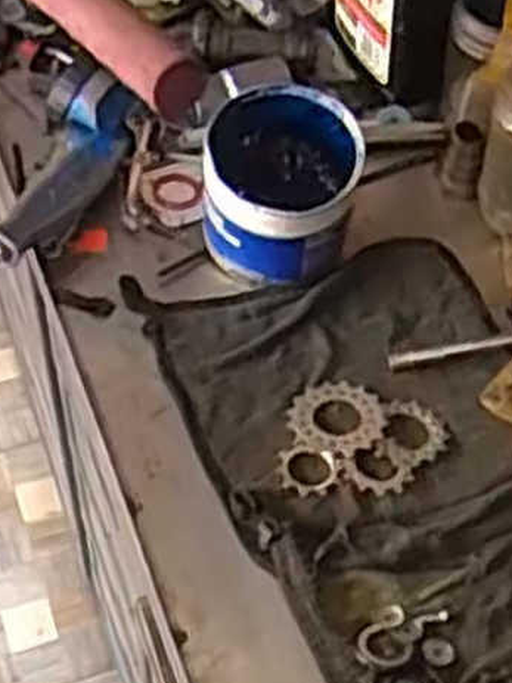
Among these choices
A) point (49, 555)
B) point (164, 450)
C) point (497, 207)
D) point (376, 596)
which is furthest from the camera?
point (49, 555)

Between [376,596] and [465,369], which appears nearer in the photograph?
[376,596]

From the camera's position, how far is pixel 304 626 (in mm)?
608

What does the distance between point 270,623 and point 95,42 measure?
1.041ft

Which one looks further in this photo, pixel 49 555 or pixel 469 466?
pixel 49 555

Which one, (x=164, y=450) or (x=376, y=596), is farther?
(x=164, y=450)

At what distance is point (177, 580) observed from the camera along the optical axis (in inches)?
25.08

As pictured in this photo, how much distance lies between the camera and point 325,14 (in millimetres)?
913

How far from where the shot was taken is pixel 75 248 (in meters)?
0.776

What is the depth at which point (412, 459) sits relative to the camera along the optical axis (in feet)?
2.226

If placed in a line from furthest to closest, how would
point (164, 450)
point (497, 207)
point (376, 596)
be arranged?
1. point (497, 207)
2. point (164, 450)
3. point (376, 596)

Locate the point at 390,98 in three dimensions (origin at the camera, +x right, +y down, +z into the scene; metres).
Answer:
(0.102, -0.182, 0.866)

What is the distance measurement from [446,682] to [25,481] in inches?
44.32

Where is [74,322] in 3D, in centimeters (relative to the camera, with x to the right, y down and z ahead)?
(-11.8, -1.2, 74.1)

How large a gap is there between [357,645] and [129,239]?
0.331m

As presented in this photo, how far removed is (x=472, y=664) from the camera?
1.968ft

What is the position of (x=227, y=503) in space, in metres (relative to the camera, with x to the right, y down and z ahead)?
(-0.016, 0.096, 0.657)

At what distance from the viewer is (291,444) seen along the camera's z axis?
0.685 metres

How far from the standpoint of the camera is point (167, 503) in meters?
0.667

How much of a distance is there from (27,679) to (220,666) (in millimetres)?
932

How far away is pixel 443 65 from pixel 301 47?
0.116 meters

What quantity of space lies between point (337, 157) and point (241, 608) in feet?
1.035

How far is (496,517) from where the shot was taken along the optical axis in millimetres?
653
